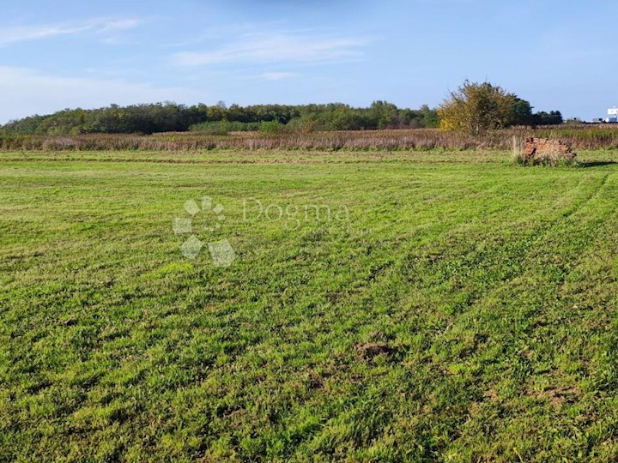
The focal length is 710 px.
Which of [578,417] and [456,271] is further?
[456,271]

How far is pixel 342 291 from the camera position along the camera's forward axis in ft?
22.2

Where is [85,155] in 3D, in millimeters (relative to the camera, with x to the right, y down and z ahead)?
(-12369, -4202, 38838)

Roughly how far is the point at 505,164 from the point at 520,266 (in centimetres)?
1850

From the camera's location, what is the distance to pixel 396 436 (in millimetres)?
3803

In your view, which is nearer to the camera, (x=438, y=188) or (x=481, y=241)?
(x=481, y=241)

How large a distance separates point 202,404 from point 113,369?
2.87ft

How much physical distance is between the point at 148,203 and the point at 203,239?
4908mm

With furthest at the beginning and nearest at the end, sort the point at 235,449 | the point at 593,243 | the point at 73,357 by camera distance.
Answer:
the point at 593,243 > the point at 73,357 > the point at 235,449

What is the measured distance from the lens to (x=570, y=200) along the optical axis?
45.5ft

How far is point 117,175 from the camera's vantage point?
75.1 ft

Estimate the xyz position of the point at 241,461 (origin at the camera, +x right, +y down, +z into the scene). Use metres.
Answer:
(-0.34, 1.15, 3.55)

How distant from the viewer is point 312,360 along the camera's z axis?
4.89m

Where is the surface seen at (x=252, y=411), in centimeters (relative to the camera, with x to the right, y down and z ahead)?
(-32, 104, 408)

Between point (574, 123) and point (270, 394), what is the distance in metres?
65.5

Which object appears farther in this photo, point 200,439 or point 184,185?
point 184,185

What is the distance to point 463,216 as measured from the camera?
11788 millimetres

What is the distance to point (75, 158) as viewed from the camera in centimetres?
3626

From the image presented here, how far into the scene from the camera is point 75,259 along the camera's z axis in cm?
844

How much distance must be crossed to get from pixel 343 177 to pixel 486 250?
40.0 feet

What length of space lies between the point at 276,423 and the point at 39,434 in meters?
1.29

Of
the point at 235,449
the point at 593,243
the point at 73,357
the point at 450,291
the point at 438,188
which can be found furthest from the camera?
the point at 438,188

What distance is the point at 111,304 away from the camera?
20.8ft
